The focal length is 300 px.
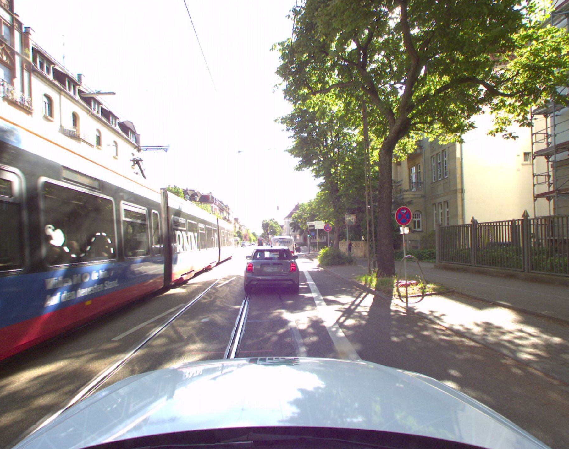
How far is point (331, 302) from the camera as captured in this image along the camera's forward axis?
778 centimetres

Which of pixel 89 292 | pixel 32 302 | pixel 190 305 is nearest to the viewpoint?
pixel 32 302

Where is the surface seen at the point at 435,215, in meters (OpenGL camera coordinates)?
(12.64, 0.69, -26.58)

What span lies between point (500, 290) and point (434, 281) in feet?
7.43

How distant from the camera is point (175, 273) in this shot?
10112 millimetres

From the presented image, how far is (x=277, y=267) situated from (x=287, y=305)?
1.80 meters

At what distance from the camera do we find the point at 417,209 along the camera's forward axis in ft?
90.9

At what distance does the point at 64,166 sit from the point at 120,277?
245 cm

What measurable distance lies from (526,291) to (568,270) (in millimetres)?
2069

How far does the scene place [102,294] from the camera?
5.33m

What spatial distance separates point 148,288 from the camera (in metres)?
7.55

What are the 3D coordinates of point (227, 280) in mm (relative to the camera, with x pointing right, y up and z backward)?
(-2408, -2294, -12395)

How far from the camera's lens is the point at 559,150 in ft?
49.0

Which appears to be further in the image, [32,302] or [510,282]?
[510,282]

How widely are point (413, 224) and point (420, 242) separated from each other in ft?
5.55

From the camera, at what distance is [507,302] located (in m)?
7.04

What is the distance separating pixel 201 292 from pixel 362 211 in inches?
777

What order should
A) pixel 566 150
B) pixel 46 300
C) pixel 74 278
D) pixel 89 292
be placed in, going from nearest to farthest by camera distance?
pixel 46 300, pixel 74 278, pixel 89 292, pixel 566 150

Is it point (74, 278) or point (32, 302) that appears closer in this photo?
point (32, 302)

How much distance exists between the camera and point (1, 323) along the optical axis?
10.4 feet

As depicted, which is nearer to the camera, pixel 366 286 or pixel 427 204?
pixel 366 286

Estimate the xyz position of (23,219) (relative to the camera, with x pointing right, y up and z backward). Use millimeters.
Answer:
(-5874, 94, -6566)

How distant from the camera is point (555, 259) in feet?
31.7
